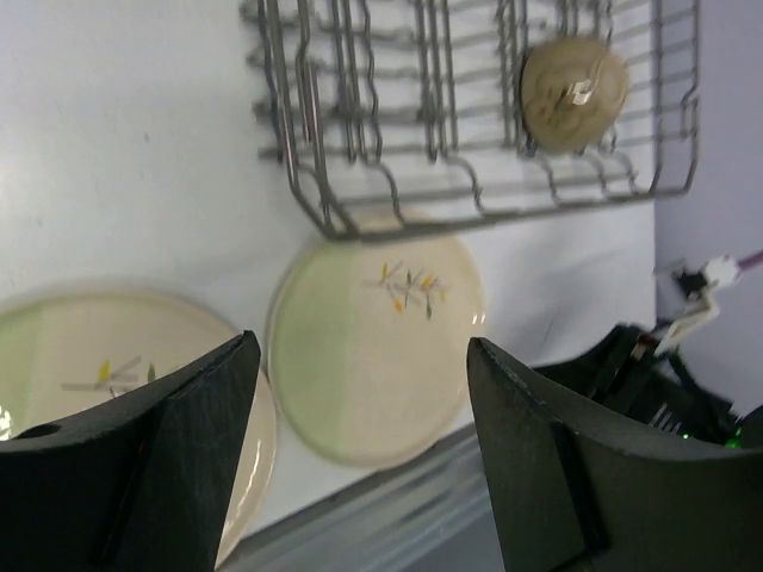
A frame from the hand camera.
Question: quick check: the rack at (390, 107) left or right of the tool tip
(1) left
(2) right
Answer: 2

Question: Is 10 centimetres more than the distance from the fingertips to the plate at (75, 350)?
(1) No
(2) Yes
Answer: 1

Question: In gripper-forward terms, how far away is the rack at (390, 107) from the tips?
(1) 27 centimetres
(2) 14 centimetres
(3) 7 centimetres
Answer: 1

